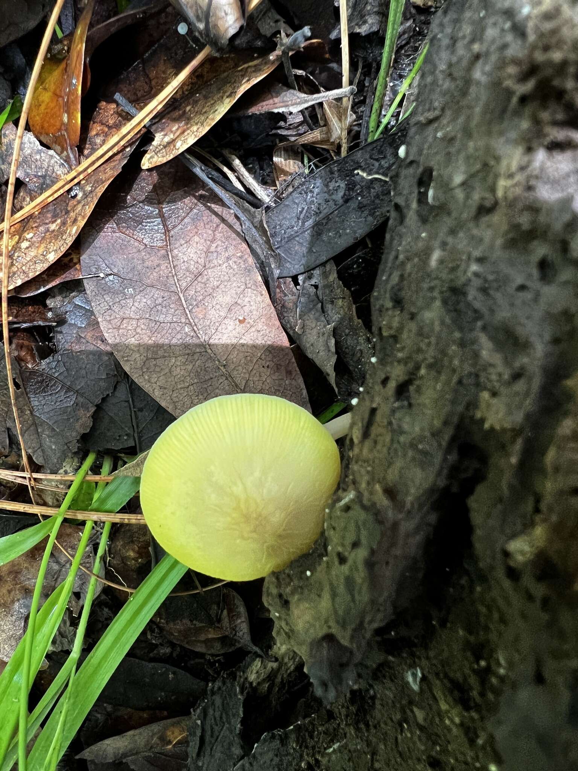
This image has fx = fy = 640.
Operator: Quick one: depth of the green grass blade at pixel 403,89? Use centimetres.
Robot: 16.6 centimetres
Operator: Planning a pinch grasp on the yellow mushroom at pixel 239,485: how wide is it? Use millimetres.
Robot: 43 millimetres
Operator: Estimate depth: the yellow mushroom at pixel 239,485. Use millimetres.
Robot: 126 millimetres
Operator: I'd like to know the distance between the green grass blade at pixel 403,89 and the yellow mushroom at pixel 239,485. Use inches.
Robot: 4.4 inches
